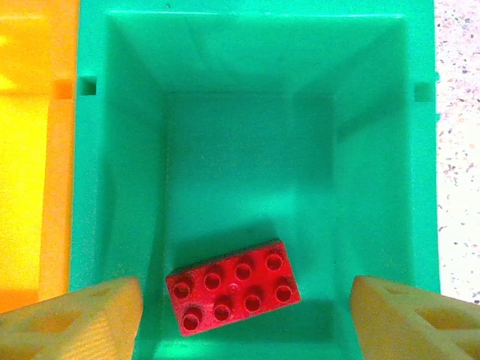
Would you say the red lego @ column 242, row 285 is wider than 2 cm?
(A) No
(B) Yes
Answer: B
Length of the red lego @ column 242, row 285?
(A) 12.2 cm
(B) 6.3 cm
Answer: B
